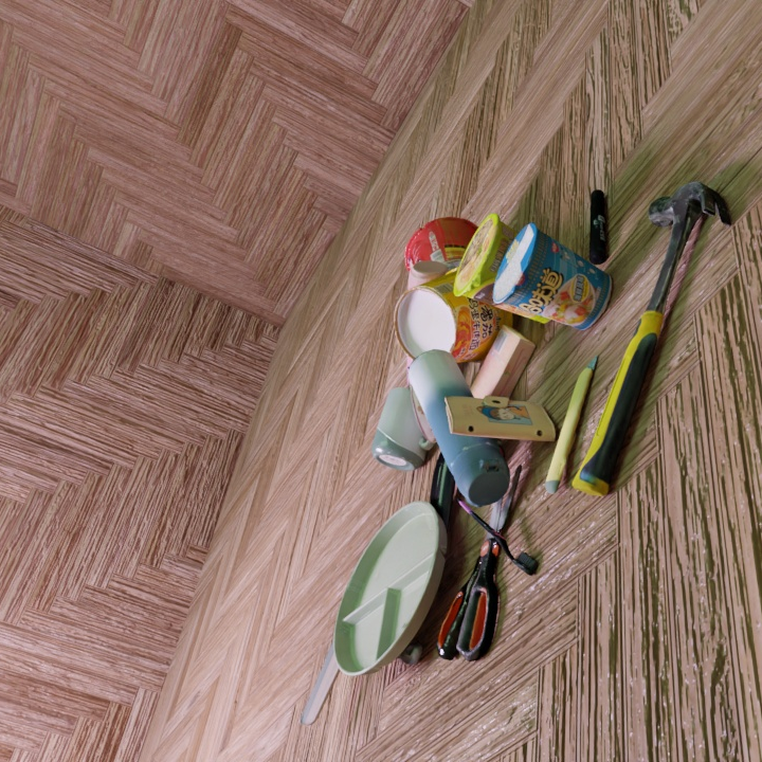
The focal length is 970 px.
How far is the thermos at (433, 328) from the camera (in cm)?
145.1
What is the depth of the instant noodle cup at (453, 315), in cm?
131.3
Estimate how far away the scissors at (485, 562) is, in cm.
107.5
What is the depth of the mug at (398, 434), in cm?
144.9
